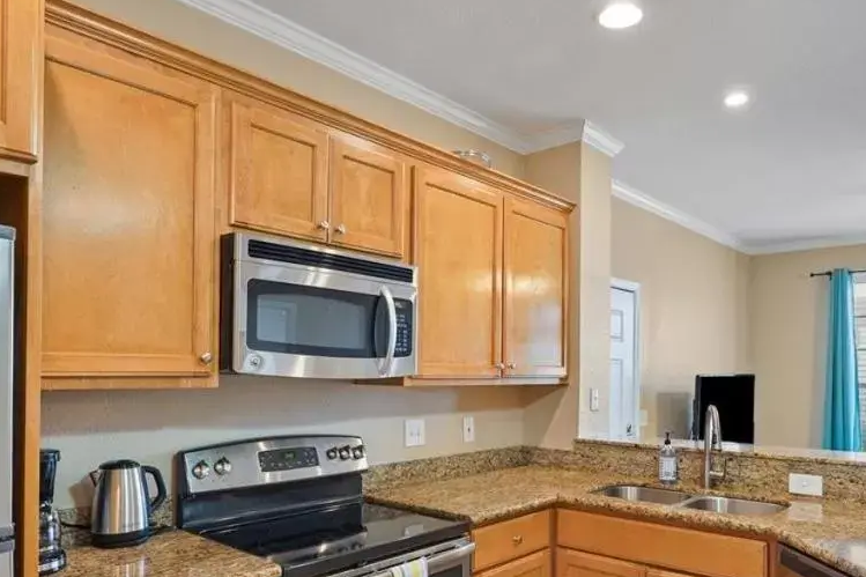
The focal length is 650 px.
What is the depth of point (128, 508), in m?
1.82
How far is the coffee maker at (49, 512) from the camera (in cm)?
162.4
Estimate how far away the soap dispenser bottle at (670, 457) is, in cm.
295.9
